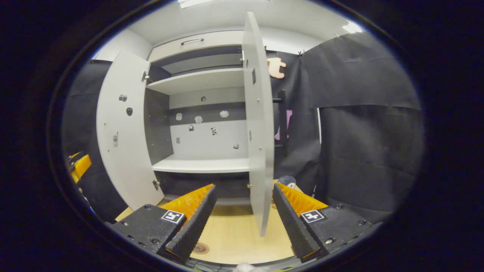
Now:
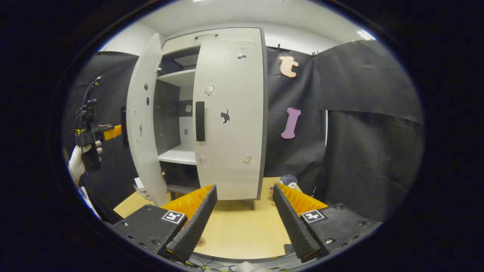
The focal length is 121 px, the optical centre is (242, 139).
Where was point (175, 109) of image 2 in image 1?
[165, 118]
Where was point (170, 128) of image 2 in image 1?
[162, 137]
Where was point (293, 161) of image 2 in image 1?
[289, 162]
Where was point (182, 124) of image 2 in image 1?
[173, 133]
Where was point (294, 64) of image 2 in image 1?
[282, 65]
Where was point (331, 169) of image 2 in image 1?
[329, 166]
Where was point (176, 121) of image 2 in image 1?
[168, 130]
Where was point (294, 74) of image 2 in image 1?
[282, 75]
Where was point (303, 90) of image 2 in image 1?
[293, 91]
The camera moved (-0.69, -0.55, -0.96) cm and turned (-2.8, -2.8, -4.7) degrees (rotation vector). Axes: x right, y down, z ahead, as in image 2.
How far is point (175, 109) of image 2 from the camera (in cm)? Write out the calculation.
Same point in image 1: (165, 118)
Lens distortion: too large to triangulate
Estimated depth ≈ 67.4 cm
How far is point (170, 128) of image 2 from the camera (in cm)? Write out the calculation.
Same point in image 1: (162, 137)
Lens distortion: too large to triangulate
Estimated depth ≈ 64.4 cm
